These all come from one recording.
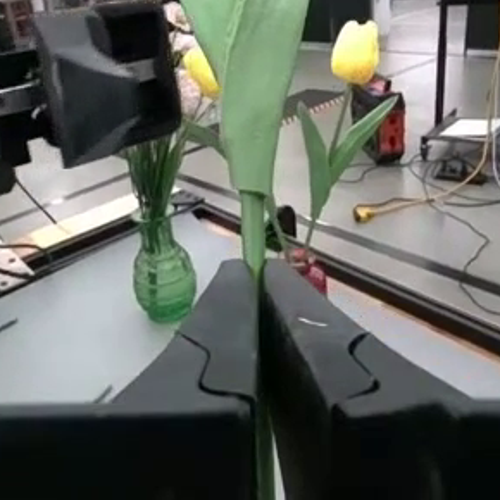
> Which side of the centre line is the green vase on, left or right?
left
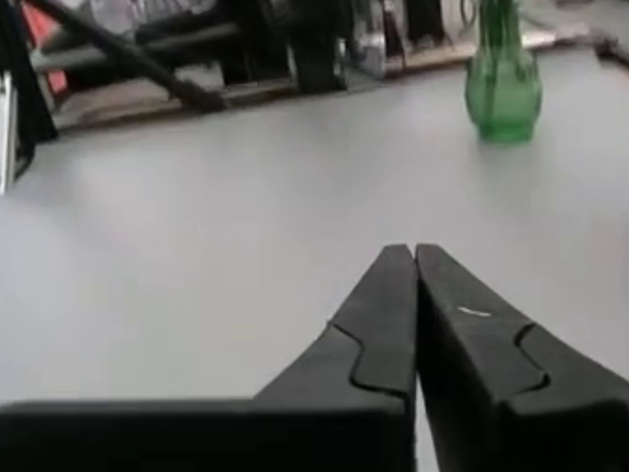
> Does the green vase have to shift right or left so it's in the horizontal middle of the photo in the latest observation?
left
